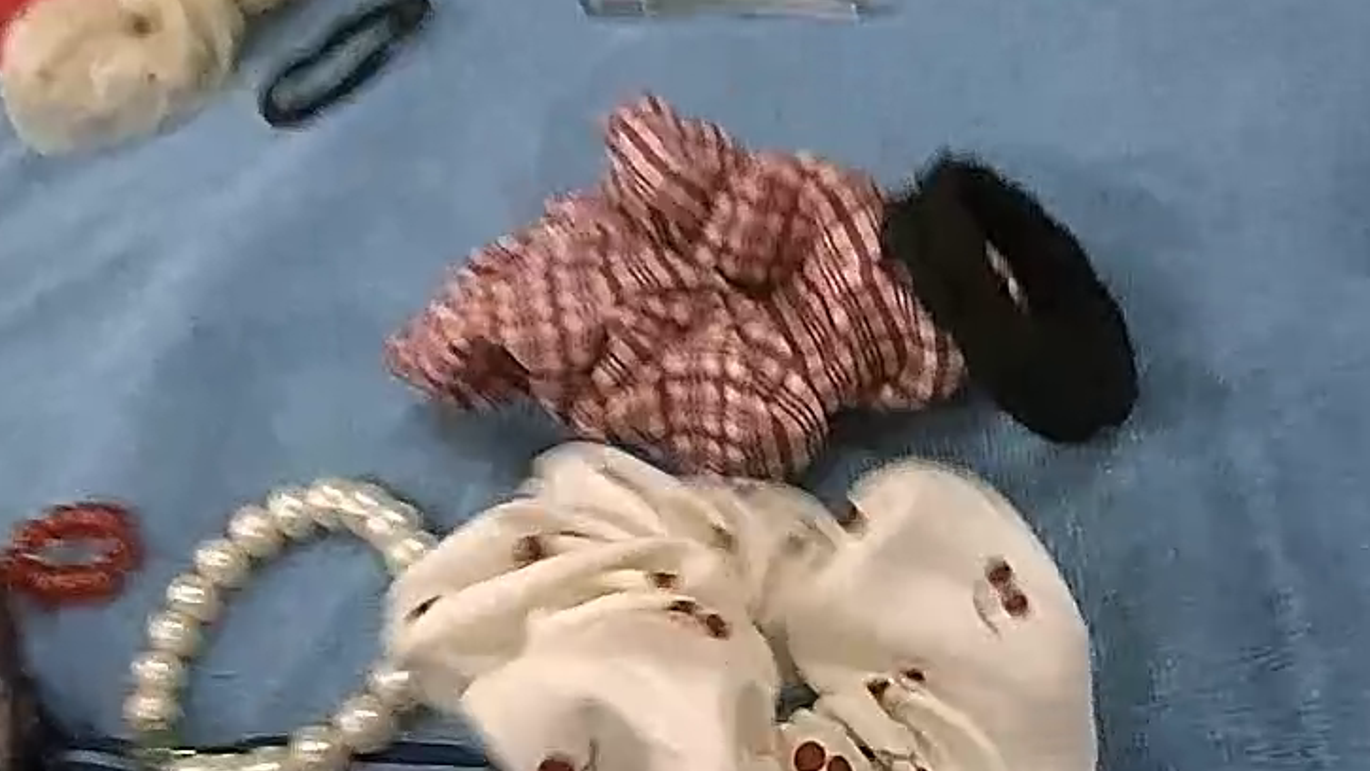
[request] Seen from the wrist camera, is moving the black scrunchie at [1044, 346] toward the white scrunchie at [615, 626] a move to the right or to the left?
a: right
b: left
[reply] b
[request] On the screen, which way vertically is the black scrunchie at [1044, 346] from the white scrunchie at [615, 626]? Up or down?
a: up
b: down
[reply] a
